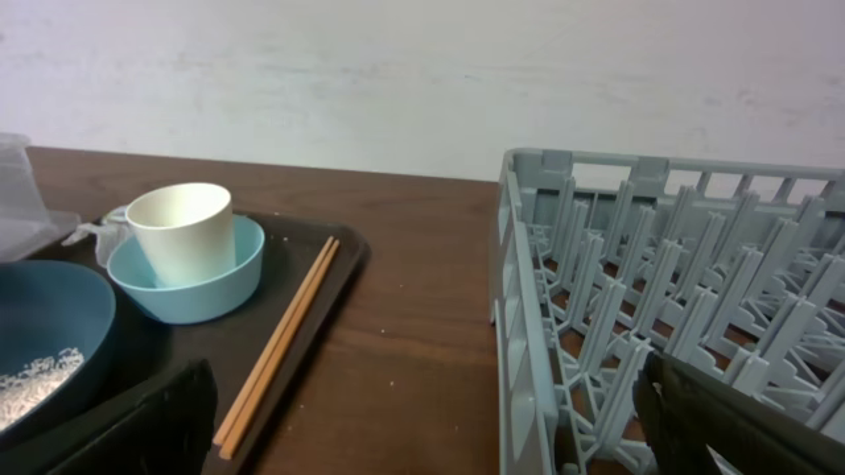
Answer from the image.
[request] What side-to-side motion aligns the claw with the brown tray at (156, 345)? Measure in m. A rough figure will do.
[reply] left: 0.20 m
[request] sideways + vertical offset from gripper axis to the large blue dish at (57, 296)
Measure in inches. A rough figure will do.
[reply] left: 11 in, down: 4 in
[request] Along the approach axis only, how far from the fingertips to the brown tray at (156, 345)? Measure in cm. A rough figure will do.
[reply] 19 cm
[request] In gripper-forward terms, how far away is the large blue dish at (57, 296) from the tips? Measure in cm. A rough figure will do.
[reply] 20 cm
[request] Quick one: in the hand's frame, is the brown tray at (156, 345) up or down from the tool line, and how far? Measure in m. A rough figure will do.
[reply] down: 0.14 m
